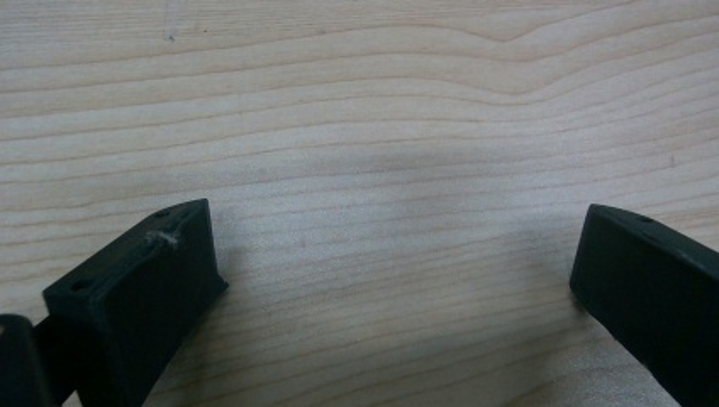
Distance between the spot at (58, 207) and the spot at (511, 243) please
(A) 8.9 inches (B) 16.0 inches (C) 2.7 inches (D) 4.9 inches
(D)
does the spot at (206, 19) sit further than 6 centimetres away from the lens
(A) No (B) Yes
(B)
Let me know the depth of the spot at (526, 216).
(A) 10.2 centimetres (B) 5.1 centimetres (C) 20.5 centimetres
(A)
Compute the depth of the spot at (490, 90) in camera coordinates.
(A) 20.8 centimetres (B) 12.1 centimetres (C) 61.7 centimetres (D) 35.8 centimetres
(B)
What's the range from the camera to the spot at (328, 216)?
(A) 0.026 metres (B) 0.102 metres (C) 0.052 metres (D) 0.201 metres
(B)
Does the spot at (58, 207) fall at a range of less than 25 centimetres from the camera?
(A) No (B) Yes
(B)
